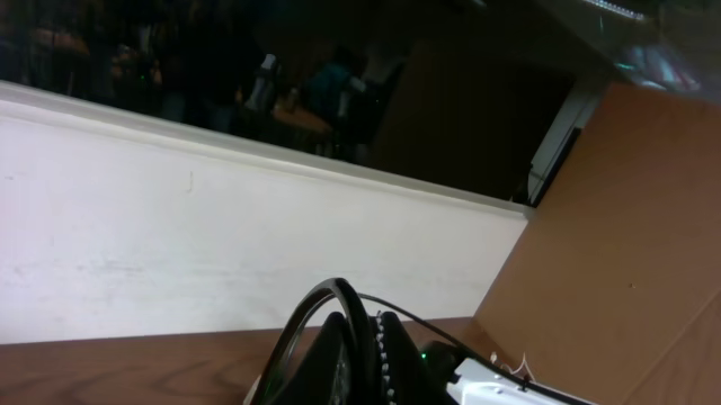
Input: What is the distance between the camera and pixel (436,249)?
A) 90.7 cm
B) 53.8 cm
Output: A
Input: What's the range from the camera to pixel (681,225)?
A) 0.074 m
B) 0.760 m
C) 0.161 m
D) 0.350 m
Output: B
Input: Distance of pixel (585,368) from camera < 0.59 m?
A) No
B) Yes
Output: A
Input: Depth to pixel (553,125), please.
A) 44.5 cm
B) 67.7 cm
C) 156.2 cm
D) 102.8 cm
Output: D
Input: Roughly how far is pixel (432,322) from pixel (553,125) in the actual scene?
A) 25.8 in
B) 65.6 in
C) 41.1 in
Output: A
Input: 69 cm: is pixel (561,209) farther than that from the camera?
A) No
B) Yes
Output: B
